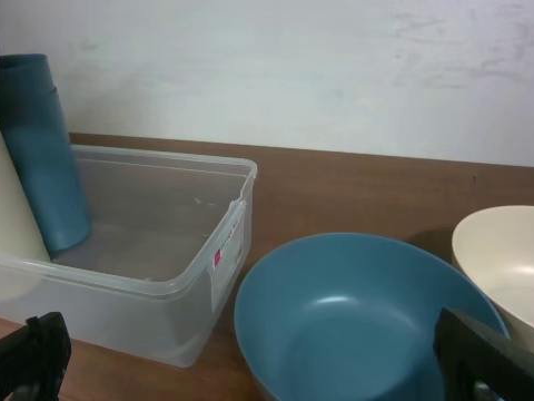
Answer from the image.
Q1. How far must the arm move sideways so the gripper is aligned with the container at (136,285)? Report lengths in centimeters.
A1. left 6.7 centimetres

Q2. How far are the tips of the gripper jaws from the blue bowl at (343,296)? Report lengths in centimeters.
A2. approx. 23.8 centimetres

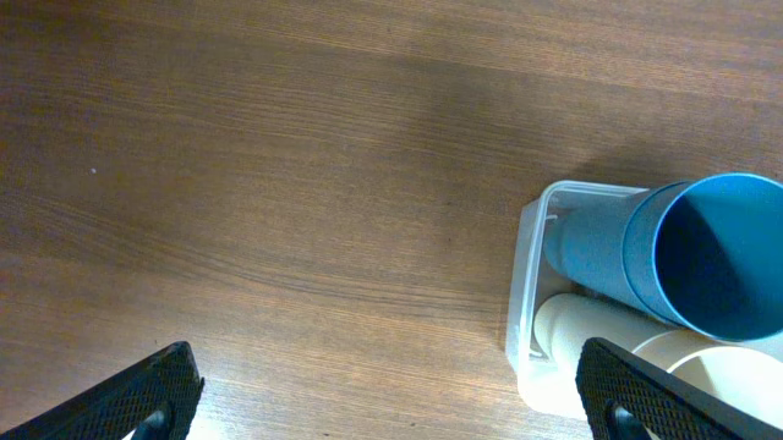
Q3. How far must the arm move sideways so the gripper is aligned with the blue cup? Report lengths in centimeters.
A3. right 21.3 centimetres

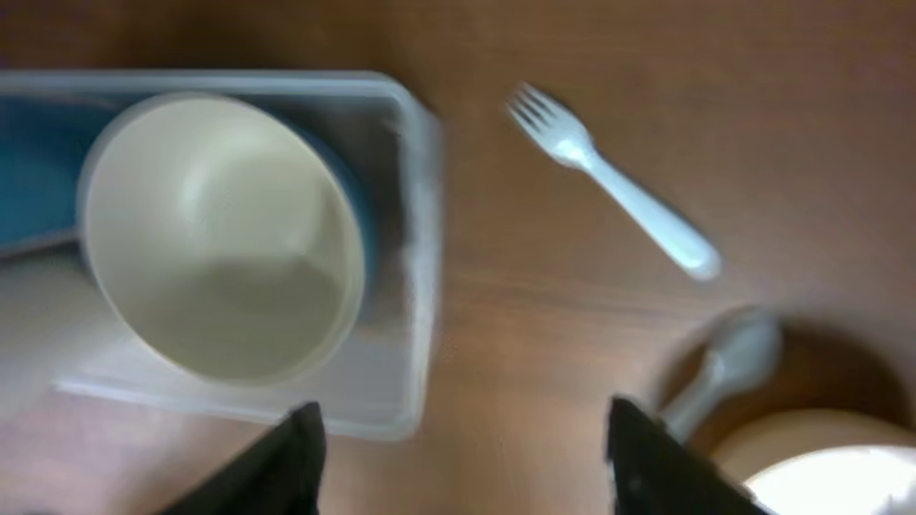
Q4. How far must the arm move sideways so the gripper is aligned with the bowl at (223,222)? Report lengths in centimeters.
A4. left 17.7 centimetres

